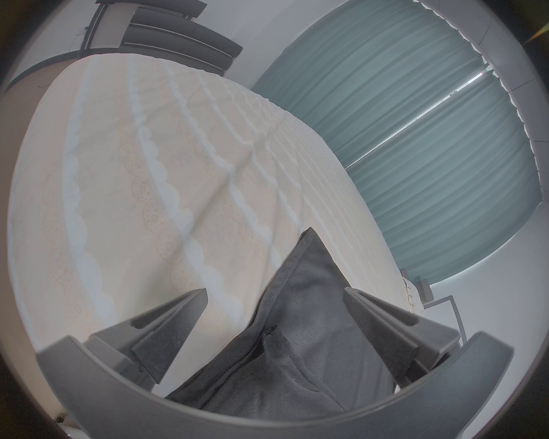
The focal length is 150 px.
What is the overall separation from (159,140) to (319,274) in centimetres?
25.8

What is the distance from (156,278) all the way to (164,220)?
4.4cm

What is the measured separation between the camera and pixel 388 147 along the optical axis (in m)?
1.080

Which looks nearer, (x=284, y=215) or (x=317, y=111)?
(x=284, y=215)

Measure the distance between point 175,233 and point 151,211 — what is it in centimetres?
2.7

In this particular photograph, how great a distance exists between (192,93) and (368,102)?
1.622 meters

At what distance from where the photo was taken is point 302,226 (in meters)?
0.234

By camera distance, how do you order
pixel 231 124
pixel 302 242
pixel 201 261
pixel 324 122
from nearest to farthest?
pixel 201 261, pixel 302 242, pixel 231 124, pixel 324 122

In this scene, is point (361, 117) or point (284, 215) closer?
point (284, 215)

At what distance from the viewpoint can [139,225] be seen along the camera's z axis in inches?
3.28

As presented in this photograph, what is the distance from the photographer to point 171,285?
0.277ft

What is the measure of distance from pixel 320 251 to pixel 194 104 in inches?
12.63

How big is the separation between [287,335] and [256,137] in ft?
1.034

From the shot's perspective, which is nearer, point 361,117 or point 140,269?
point 140,269

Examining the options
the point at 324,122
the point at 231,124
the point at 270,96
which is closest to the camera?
the point at 231,124

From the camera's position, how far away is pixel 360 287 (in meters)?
0.290

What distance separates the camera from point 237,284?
121mm

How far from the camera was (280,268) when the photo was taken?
16.2cm

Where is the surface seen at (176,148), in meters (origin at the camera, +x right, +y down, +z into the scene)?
(-0.107, -0.078, 0.135)

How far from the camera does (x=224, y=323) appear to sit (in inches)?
3.79

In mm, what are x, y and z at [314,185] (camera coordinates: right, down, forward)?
(105, -90, 369)

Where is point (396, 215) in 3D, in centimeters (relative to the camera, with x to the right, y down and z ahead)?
(120.7, -4.2, 120.2)

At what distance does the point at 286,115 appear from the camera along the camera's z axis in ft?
1.932
